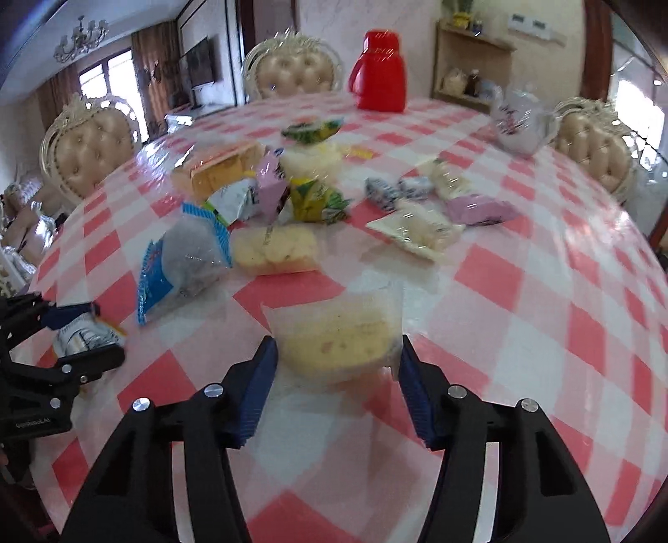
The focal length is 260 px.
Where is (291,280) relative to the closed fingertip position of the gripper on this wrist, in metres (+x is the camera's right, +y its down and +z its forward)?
(-0.031, -0.034, 0.048)

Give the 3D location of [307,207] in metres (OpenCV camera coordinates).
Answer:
(-0.021, -0.054, 0.192)

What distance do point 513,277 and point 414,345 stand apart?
11.5cm

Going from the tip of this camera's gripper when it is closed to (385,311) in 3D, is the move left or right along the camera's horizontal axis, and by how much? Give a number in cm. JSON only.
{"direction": "right", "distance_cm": 2.1}

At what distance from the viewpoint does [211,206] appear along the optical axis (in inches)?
8.90

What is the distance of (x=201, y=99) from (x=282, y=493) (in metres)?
4.486

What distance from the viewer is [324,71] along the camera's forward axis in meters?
1.044

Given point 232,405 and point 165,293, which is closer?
point 232,405

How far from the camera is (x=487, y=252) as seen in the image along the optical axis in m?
0.198

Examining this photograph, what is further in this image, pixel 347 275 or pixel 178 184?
pixel 178 184

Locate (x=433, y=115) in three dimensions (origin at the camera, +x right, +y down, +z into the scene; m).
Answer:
(0.273, -0.448, 0.569)

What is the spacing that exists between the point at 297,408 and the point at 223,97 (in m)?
3.526

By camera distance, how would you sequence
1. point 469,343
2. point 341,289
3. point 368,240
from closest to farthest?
point 469,343 → point 341,289 → point 368,240

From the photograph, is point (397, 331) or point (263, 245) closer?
point (397, 331)

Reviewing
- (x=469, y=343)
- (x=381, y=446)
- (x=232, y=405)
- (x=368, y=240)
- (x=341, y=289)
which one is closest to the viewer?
(x=232, y=405)

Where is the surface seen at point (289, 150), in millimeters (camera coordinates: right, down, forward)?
(-47, -132, 242)

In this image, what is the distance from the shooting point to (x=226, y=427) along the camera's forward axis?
0.062 metres

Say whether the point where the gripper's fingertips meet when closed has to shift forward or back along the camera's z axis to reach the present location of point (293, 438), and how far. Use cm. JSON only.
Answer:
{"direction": "back", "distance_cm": 2.1}

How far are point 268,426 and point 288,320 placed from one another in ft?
0.187

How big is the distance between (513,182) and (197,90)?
14.652 ft

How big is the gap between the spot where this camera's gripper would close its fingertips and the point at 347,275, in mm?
65

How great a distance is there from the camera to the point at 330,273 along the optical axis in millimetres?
182

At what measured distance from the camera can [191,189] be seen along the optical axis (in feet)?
0.693

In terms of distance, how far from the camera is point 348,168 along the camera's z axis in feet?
0.984

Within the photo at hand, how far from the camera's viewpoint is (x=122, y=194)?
30.6 centimetres

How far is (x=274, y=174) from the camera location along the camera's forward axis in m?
0.214

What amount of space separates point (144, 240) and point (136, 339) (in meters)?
0.126
